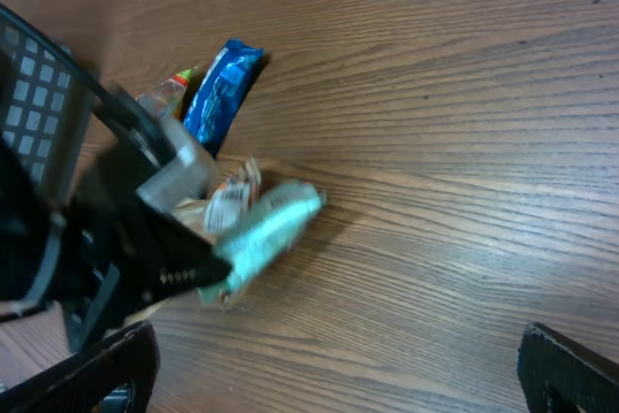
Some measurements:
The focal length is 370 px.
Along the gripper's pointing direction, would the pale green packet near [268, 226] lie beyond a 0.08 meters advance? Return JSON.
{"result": true}
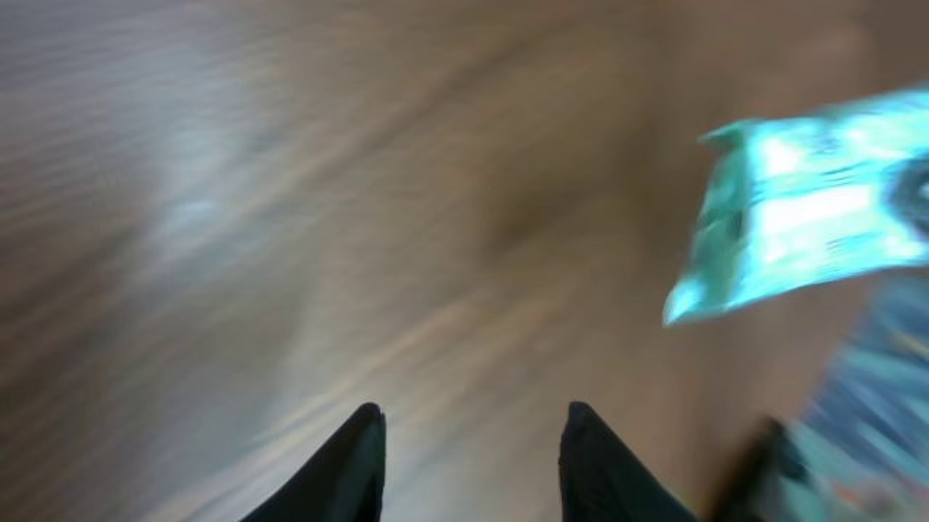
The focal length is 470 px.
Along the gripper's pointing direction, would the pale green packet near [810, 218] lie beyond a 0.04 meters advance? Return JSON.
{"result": true}
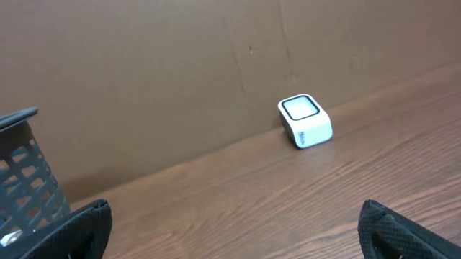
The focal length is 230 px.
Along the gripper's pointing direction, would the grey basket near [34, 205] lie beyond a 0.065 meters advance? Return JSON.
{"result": true}
